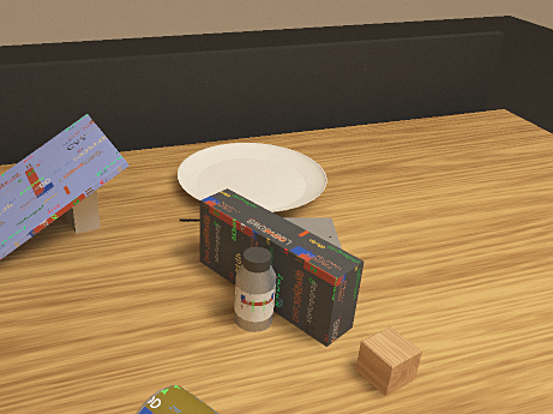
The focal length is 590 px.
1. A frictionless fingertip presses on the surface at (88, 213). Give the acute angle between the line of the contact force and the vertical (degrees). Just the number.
90
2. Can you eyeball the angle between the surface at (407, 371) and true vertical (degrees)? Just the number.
0
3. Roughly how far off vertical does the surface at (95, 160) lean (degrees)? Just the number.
62
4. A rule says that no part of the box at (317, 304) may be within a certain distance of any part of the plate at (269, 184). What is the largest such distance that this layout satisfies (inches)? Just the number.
3
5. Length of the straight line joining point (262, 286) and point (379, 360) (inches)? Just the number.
5
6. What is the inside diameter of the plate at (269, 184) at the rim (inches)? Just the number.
9
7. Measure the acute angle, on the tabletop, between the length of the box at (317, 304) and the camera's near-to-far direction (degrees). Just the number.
50
